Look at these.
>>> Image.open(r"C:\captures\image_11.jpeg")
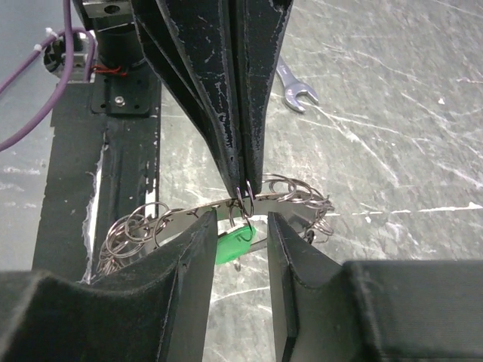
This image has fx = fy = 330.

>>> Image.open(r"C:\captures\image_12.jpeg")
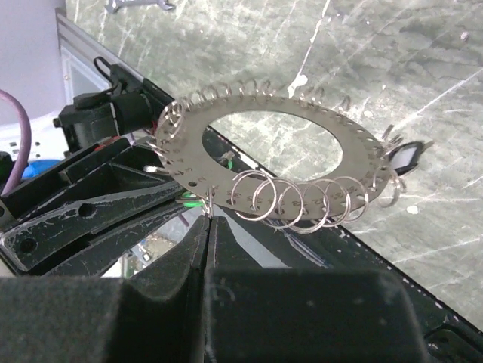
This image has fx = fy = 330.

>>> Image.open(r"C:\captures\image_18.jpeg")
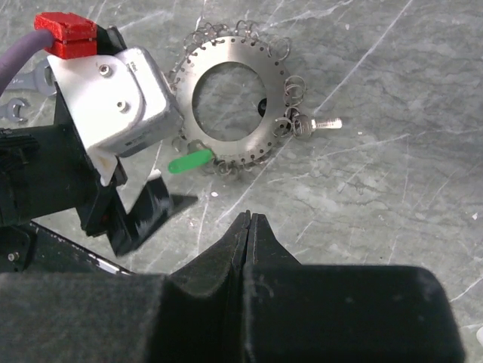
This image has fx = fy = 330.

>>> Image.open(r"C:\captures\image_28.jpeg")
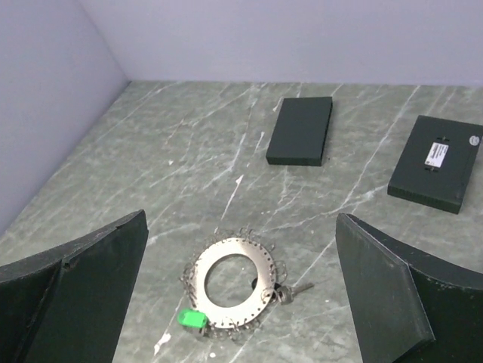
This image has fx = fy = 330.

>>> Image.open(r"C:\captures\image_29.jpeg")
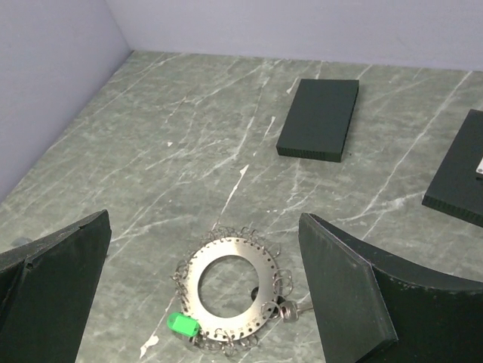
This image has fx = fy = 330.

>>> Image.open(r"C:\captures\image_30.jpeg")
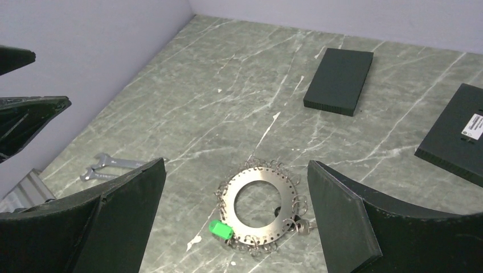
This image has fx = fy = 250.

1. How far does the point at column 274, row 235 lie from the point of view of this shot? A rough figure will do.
Somewhere near 40 centimeters.
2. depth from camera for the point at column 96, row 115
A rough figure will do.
Looks like 75 centimeters.
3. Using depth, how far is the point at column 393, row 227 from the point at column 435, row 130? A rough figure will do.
Around 43 centimeters, point to point.
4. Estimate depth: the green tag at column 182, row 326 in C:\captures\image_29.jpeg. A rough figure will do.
42 centimeters.
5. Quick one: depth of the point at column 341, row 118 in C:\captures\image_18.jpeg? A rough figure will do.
The camera is 33 centimeters from the point at column 341, row 118 in C:\captures\image_18.jpeg.
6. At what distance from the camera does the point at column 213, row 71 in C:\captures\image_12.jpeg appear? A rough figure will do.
I'd say 43 centimeters.
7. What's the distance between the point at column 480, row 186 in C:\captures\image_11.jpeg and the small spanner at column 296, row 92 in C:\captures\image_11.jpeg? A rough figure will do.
Close to 29 centimeters.
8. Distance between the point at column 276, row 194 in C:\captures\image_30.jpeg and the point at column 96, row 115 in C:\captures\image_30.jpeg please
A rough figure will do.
~62 centimeters
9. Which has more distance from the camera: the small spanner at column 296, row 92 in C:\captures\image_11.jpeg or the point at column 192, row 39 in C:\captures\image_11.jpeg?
The small spanner at column 296, row 92 in C:\captures\image_11.jpeg lies farther out.
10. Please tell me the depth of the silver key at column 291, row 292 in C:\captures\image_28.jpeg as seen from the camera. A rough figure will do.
Approximately 46 centimeters.
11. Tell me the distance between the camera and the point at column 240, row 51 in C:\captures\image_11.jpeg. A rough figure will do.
Looks like 10 centimeters.
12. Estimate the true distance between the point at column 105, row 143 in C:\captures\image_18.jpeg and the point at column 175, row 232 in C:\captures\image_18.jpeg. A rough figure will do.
About 25 centimeters apart.
